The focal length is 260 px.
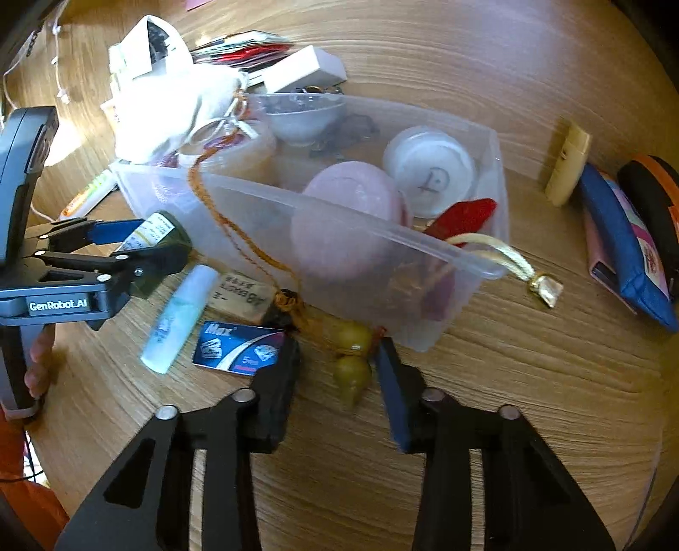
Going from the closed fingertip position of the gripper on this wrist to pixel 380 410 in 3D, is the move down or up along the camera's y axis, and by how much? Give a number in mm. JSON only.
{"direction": "down", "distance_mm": 23}

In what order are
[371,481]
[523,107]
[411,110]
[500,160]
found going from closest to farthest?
[371,481], [500,160], [411,110], [523,107]

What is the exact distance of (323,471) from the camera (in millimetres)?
92

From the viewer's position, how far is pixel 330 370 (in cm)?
12.2

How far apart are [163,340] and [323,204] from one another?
0.369ft

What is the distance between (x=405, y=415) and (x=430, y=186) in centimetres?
14.7

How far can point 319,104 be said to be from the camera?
200mm

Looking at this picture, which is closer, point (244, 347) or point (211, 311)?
point (244, 347)

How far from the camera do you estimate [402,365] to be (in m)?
0.093

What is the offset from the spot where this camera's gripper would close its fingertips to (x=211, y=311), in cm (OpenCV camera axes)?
(-7.6, -1.9, 1.4)

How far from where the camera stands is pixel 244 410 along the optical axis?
0.069 metres

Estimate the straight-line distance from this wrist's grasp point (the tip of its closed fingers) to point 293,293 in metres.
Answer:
0.038

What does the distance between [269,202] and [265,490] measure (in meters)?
0.121

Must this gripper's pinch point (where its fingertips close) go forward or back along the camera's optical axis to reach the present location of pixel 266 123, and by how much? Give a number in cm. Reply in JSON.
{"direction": "forward", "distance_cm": 2.1}

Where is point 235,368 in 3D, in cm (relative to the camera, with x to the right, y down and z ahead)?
(-4.9, 4.3, 11.6)

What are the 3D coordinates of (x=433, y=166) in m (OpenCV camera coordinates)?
(0.064, -0.076, 0.152)

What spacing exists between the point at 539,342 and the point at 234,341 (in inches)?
6.95

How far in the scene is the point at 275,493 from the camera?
8.4 centimetres

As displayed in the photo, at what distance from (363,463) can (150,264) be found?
14.8 cm

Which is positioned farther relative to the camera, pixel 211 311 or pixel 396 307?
pixel 211 311

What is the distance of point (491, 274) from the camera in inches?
2.61

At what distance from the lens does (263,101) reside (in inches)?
8.54

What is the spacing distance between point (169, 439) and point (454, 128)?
235 millimetres

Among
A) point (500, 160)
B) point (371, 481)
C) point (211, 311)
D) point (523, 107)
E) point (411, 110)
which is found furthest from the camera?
point (523, 107)

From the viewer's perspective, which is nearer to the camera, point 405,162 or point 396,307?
point 396,307

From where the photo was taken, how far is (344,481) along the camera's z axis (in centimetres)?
8.9

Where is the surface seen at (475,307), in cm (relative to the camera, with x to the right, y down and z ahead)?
(8.3, 1.5, 14.1)
